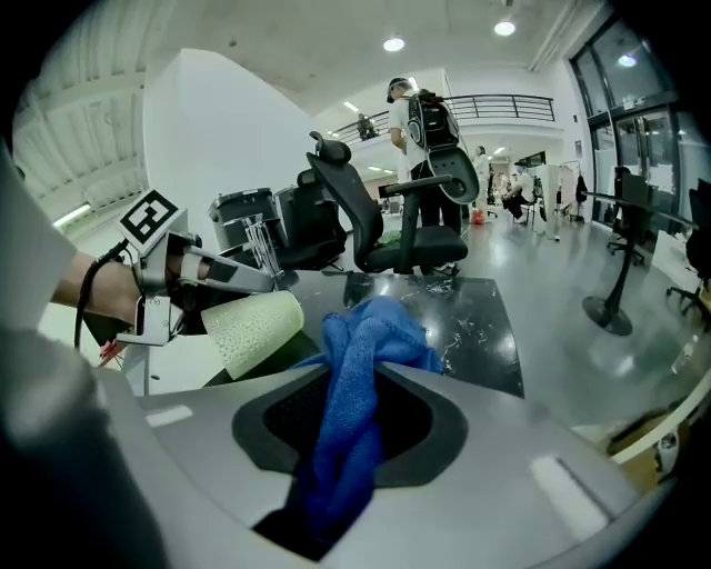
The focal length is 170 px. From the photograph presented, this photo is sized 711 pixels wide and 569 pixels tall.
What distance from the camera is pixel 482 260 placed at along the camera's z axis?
5.127ft

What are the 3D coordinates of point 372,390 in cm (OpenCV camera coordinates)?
(1.0, 6.4, 8.8)

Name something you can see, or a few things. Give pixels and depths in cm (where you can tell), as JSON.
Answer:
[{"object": "blue cloth", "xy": [362, 379], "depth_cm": 8.9}, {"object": "pale green speckled mug", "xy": [249, 330]}, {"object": "person", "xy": [401, 118]}]

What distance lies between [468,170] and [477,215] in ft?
8.550

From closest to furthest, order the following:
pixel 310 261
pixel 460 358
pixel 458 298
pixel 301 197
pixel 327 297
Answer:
pixel 460 358 < pixel 458 298 < pixel 327 297 < pixel 310 261 < pixel 301 197

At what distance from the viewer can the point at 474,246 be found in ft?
6.414

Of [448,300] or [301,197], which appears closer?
[448,300]

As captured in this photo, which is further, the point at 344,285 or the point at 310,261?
the point at 310,261

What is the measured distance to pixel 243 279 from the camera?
0.165 meters

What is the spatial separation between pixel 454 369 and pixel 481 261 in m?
1.927

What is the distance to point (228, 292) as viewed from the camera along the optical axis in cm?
16.0

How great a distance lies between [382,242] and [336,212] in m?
0.406

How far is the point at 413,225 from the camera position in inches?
23.54

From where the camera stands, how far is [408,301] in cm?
22.2

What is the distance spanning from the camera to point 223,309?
0.452 feet

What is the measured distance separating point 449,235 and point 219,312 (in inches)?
37.61

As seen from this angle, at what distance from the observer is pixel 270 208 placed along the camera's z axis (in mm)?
1389

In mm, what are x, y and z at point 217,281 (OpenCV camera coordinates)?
(-142, 0, 143)
